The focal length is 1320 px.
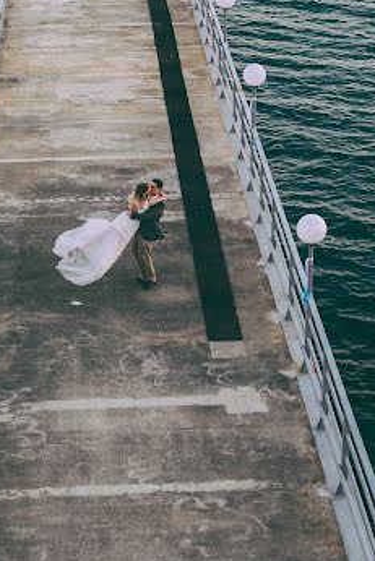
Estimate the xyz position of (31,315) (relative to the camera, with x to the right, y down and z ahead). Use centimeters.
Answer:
(-240, 54, 2039)

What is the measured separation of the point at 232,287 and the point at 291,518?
5625mm

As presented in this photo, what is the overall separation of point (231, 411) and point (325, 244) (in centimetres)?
1381

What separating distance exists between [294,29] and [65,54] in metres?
15.1

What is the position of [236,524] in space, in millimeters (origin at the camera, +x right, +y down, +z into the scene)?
(592, 2969, 16261)

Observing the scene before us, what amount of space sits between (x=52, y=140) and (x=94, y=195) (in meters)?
2.85

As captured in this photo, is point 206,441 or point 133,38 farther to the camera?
point 133,38

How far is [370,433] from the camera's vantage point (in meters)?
25.1

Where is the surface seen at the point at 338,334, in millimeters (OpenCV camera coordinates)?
(3188, 1145, 28008)

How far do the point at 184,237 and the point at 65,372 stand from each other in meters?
4.68

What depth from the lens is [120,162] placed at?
25.7m

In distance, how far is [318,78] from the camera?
133 ft

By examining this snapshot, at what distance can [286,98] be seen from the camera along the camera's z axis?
1553 inches

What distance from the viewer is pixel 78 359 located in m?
19.3

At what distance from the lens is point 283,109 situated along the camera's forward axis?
127ft

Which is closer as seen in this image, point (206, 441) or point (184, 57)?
point (206, 441)

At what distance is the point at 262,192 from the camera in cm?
2377

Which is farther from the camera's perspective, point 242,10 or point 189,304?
point 242,10

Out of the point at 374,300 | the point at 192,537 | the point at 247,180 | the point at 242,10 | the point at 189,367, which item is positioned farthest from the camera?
the point at 242,10

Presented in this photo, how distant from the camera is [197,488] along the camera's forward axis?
16.8m

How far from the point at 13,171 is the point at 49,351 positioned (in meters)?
6.67

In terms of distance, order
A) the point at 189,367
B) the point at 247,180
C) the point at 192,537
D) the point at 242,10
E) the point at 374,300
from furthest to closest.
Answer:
the point at 242,10 → the point at 374,300 → the point at 247,180 → the point at 189,367 → the point at 192,537

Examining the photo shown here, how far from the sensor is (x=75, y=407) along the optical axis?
18.3 metres
